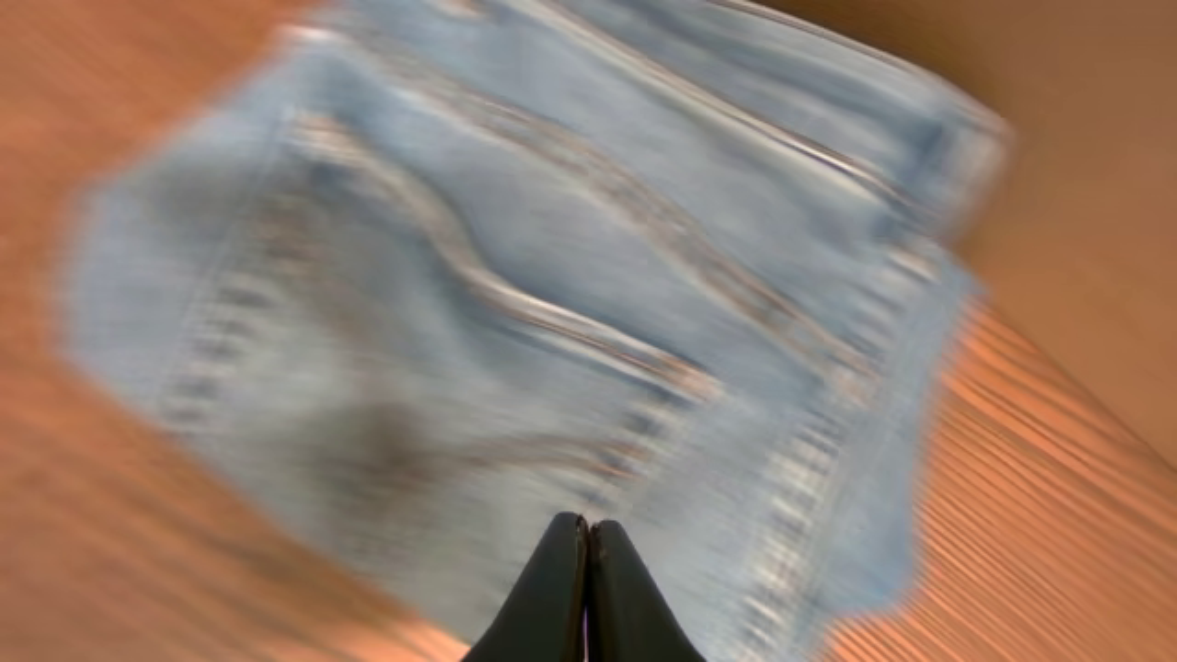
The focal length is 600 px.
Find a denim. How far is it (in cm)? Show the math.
Location: (521, 274)
Endpoints: (81, 219), (933, 385)
Apparent size = sqrt((933 - 81)^2 + (385 - 219)^2) = 868 px
Actual size ≈ 32.9 cm
Depth = focal length * actual size / apparent size = 600 * 32.9 / 868 = 22.7 cm
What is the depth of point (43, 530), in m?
0.18
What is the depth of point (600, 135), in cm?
24.2
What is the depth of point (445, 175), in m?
0.23
